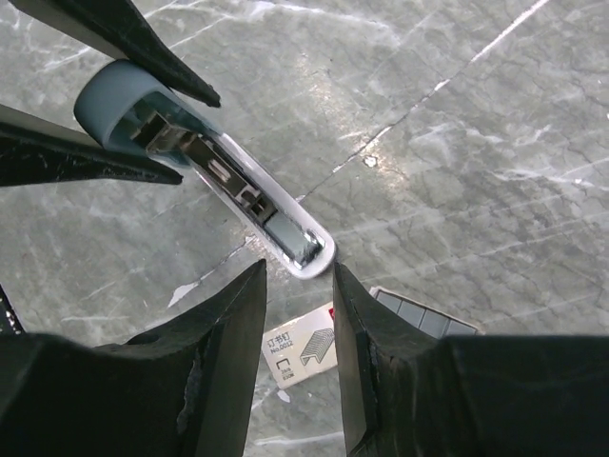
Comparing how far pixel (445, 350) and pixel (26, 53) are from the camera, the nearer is pixel (445, 350).
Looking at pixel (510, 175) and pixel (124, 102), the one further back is pixel (510, 175).
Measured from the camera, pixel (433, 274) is 20.0 centimetres away.
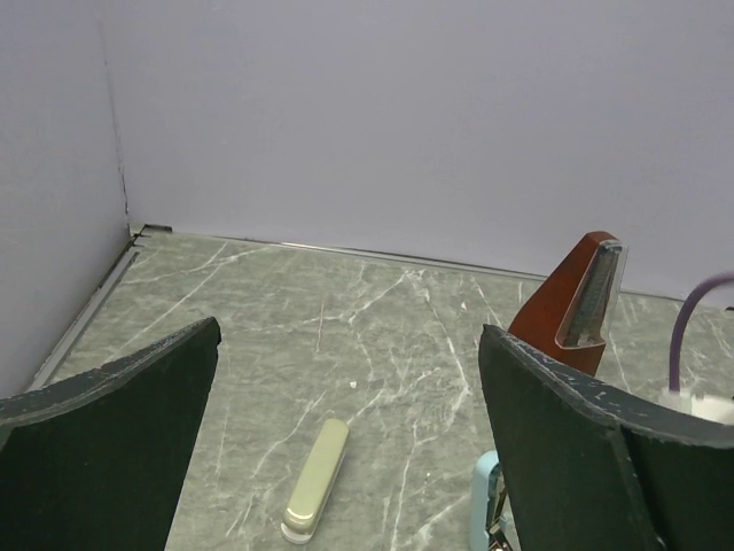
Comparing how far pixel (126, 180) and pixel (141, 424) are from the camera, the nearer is pixel (141, 424).
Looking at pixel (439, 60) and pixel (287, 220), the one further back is pixel (287, 220).
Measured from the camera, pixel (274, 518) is 40.3 centimetres away.
